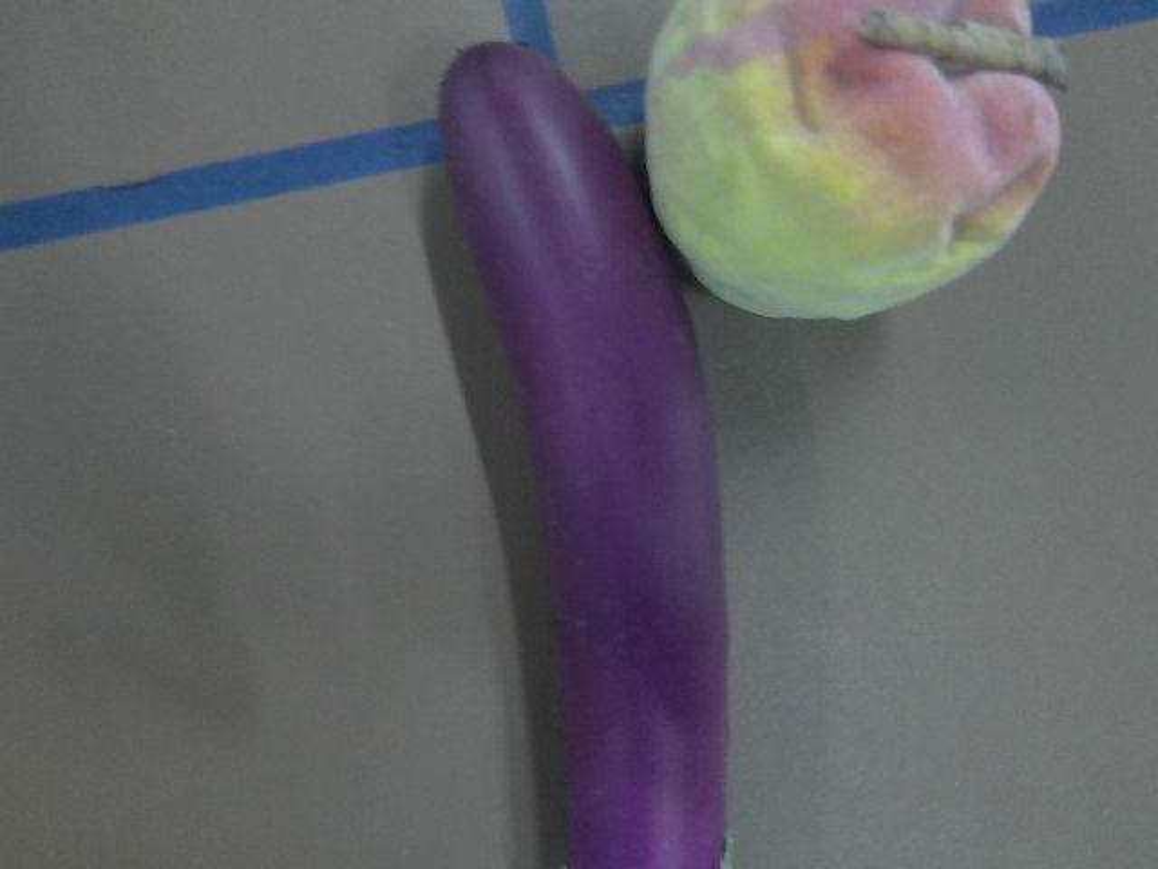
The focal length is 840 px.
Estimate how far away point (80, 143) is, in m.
0.19
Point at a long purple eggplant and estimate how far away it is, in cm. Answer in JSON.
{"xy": [576, 270], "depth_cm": 17.0}
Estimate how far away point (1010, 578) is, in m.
0.23
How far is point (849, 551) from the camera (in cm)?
21.8
